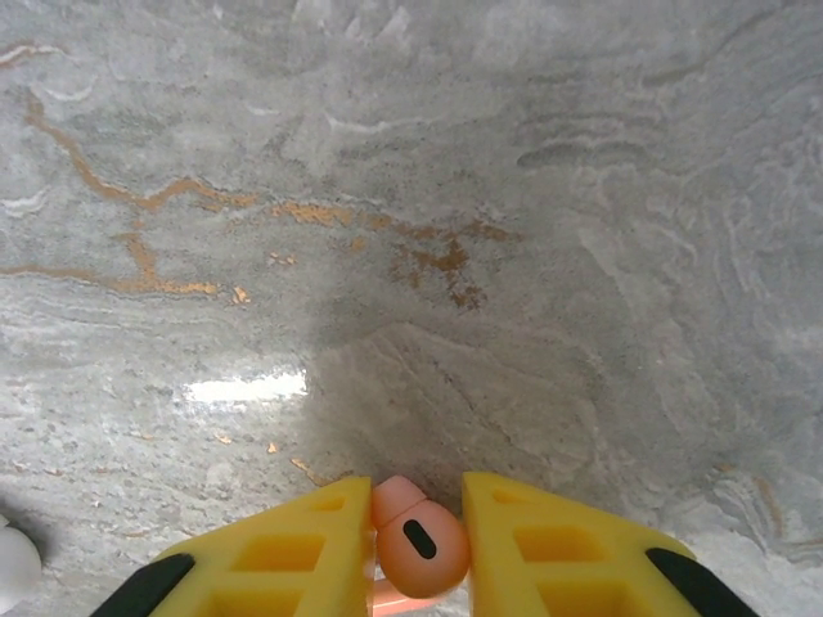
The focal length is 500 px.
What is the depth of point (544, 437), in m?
0.088
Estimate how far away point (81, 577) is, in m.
0.114
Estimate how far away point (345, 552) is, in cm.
6.5
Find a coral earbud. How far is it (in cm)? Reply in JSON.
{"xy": [421, 539], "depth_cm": 8.3}
